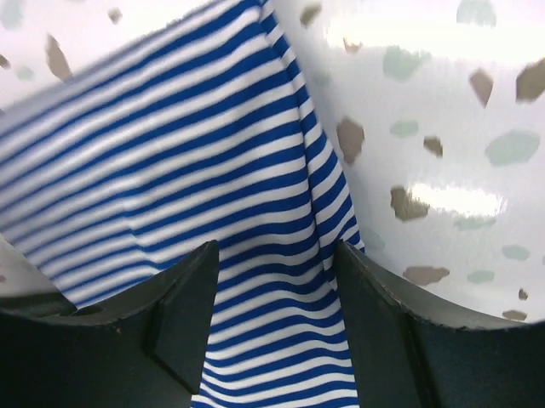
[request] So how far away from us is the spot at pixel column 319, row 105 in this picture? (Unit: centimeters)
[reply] 15 cm
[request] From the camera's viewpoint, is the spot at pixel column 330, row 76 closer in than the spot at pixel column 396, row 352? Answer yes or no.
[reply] no
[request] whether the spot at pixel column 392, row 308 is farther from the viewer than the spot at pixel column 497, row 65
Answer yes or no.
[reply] no
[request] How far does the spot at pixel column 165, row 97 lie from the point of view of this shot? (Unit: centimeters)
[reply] 16 cm
